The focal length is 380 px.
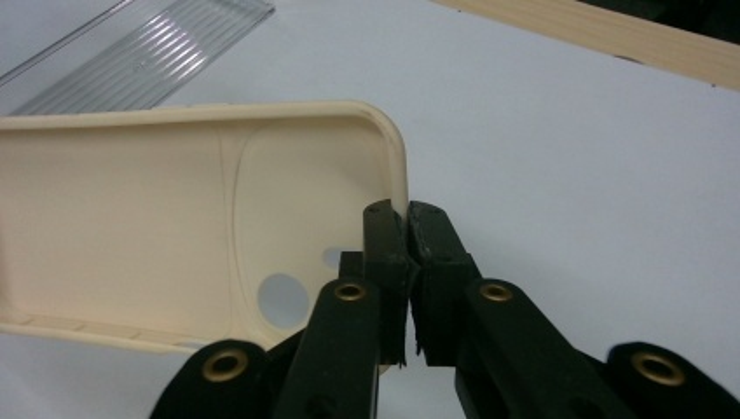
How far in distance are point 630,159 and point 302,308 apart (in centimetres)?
24.4

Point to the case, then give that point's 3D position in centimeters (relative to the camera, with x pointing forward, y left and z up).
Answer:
(175, 219), at (10.5, 5.4, -0.3)

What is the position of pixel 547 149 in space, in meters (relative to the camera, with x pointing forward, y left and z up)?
(0.256, -0.120, 0.040)

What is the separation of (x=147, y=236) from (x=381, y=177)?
7.1 cm

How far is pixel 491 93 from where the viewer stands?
0.931 feet

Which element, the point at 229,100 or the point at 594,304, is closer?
the point at 594,304

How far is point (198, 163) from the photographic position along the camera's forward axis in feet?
0.326

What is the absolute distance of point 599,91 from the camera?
10.93 inches

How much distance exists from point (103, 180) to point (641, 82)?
33.8cm

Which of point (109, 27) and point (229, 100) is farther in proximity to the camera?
point (109, 27)

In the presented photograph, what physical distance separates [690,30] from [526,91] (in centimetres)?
57.2

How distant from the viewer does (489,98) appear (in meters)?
0.281

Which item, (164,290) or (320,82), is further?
(320,82)

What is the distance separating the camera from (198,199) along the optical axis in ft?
0.335

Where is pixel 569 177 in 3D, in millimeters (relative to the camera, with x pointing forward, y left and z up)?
(244, -129, 20)

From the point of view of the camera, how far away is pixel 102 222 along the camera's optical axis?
112 millimetres

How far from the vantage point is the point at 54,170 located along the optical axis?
110 mm

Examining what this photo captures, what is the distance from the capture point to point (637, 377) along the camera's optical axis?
52mm
